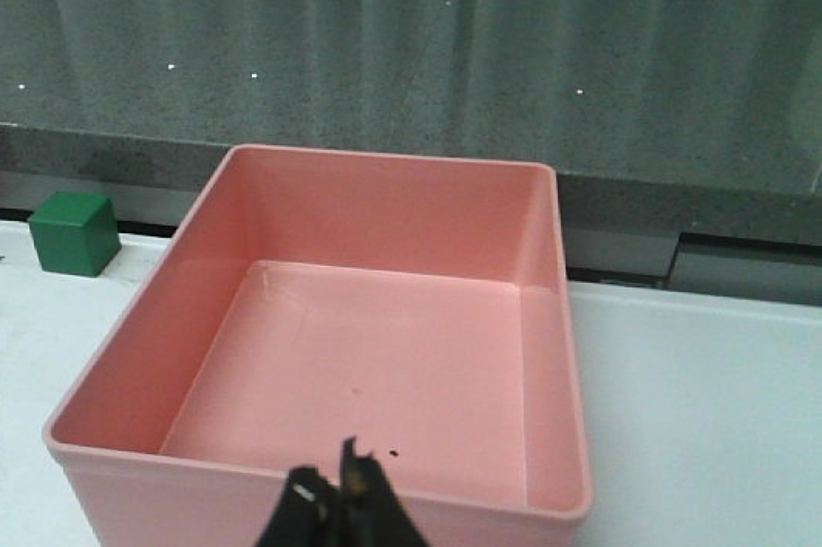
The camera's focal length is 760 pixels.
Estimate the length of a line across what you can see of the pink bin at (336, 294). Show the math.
Actual size ≈ 23.5 cm
Opposite edges: (109, 335), (580, 405)
Size in pixels = √((580 − 109)² + (405 − 335)²) = 476 px
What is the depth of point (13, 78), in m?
0.685
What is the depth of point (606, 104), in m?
0.648
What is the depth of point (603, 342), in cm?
54.5
